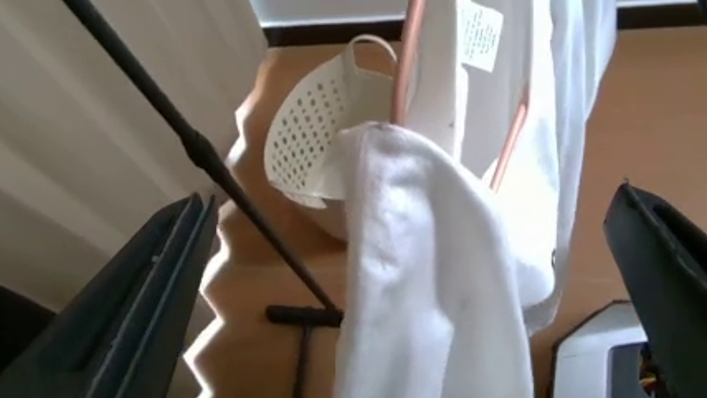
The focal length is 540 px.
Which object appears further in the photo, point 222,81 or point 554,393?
point 222,81

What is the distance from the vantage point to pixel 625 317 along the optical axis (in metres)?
1.014

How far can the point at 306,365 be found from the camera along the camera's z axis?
4.608ft

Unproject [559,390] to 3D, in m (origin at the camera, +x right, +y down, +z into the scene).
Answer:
(0.390, 0.362, 0.983)

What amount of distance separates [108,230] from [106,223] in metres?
0.016

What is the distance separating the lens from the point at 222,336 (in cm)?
151.6

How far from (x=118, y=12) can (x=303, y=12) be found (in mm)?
934

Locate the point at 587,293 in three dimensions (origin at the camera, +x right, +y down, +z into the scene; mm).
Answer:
(574, 230, 1287)

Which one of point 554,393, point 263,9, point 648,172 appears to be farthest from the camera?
point 263,9

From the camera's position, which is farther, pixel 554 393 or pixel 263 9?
pixel 263 9

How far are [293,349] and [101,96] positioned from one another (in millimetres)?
786

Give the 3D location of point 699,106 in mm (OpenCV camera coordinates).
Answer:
(934, -250, 1429)

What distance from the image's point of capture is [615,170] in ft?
4.644

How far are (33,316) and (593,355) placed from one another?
0.924 m

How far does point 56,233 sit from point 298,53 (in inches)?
45.50

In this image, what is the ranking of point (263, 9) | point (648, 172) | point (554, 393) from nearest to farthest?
point (554, 393) < point (648, 172) < point (263, 9)

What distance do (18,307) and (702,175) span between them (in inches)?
57.97

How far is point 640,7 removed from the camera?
154.9 cm

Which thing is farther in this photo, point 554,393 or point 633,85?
point 633,85

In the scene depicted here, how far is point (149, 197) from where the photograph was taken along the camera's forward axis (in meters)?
1.223

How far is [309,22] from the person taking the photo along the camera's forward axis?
195.7cm

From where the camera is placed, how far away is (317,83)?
1.440m

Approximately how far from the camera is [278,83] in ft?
6.102
